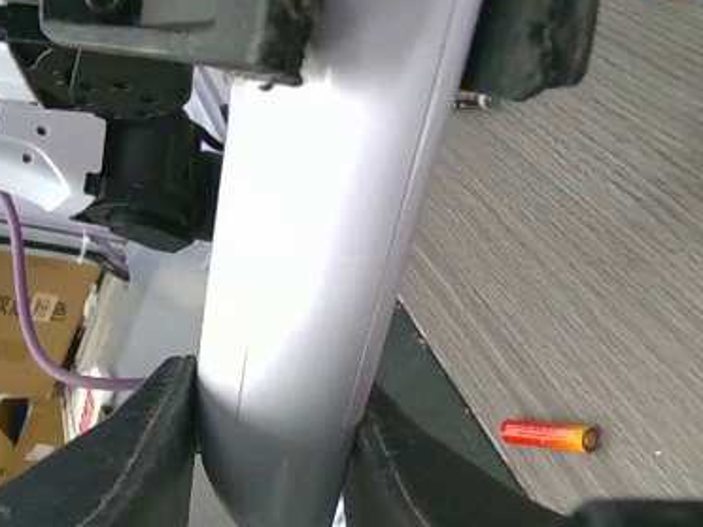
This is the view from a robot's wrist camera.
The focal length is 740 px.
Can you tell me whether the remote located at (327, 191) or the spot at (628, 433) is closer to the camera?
the remote located at (327, 191)
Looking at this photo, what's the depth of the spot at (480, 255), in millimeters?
362 millimeters
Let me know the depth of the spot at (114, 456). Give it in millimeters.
89 millimeters
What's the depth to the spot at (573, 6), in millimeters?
78 millimeters
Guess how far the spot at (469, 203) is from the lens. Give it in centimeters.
37.5 centimeters
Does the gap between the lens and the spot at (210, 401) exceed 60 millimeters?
yes
